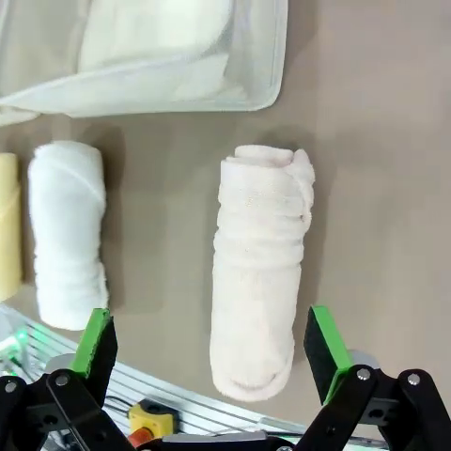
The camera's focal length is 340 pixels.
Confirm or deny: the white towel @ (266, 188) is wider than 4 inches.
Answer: nope
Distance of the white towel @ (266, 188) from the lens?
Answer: The distance between the camera and the white towel @ (266, 188) comes out to 9.6 inches.
